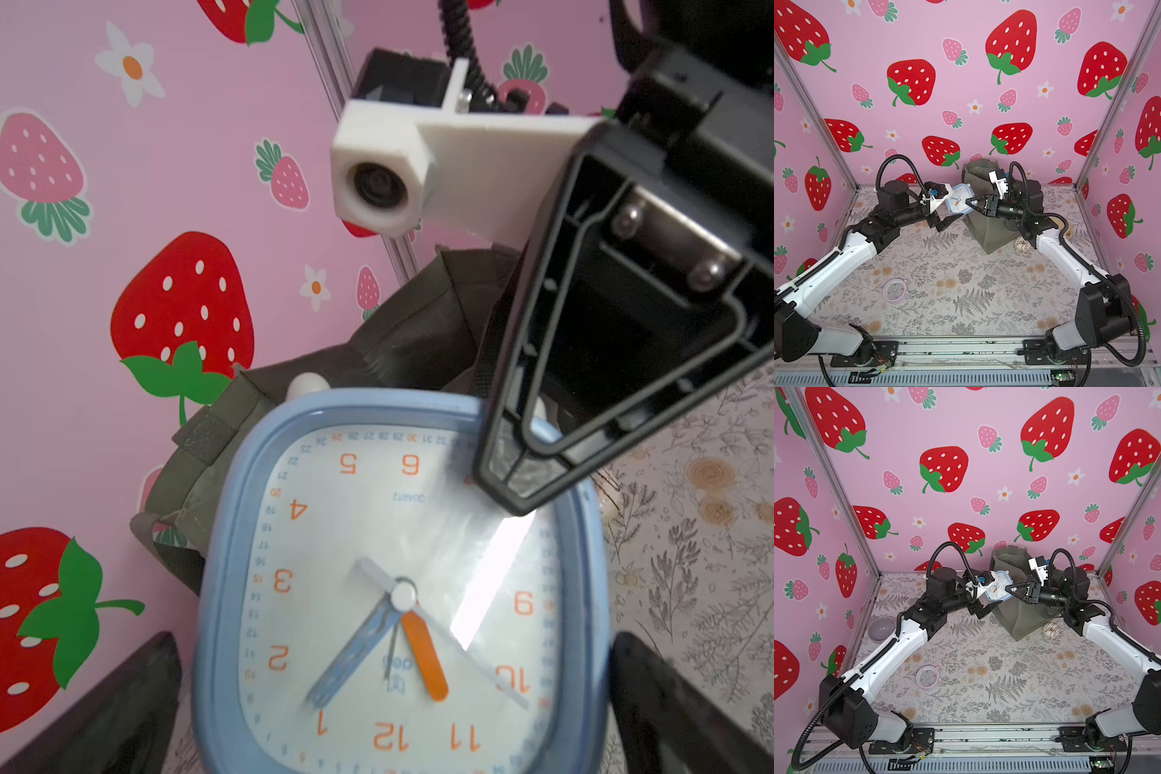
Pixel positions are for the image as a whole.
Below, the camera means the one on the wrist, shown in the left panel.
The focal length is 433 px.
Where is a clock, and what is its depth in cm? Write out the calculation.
Pixel: (399, 569)
Endpoints: (203, 573), (607, 573)
Size in the image = 607 - 203 = 404 px
Actual size ≈ 9.4 cm
Distance = focal length × actual size / size in the image = 433 × 9.4 / 404 = 10.1 cm
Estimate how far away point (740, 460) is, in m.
0.429
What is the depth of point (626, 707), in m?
0.086
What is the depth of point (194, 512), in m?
0.334
